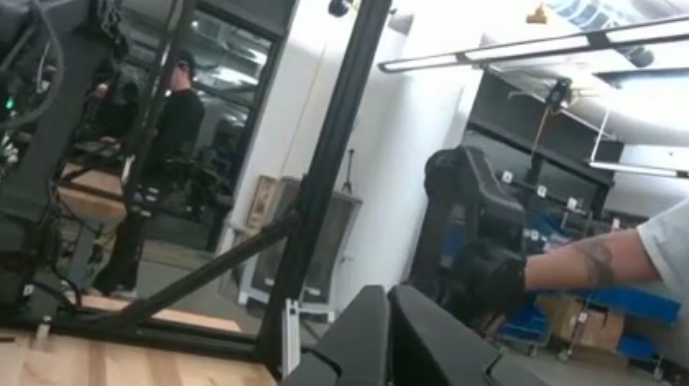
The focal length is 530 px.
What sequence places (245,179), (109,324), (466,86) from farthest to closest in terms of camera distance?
1. (245,179)
2. (466,86)
3. (109,324)

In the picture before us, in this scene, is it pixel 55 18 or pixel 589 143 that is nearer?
pixel 55 18

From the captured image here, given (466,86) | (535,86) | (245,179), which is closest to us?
(466,86)

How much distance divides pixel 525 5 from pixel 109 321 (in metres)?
3.527

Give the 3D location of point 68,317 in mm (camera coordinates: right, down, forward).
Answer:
(-364, 165, 695)

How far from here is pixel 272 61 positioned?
15.172 ft

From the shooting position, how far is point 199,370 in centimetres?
70.8

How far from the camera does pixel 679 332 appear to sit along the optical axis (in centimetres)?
435.6

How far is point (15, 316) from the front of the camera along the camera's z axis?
64.7 centimetres

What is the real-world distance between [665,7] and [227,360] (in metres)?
3.465

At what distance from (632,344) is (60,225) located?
4.956 meters

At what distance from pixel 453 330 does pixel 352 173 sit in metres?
4.167

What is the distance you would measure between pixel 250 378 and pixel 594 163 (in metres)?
4.956

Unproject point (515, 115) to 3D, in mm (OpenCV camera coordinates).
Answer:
(1595, -717, 4973)

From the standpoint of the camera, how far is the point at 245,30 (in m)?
4.616

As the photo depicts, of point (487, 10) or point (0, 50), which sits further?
point (487, 10)

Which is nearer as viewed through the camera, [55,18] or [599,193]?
[55,18]

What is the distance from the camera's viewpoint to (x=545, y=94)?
16.001 feet

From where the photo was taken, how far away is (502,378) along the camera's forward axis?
2.60 inches

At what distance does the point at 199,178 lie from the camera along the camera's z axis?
2212mm

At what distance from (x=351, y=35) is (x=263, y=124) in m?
3.800

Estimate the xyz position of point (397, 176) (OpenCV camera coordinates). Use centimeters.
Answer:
(41.2, -12.5, 418.0)

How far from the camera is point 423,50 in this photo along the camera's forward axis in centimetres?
408.4
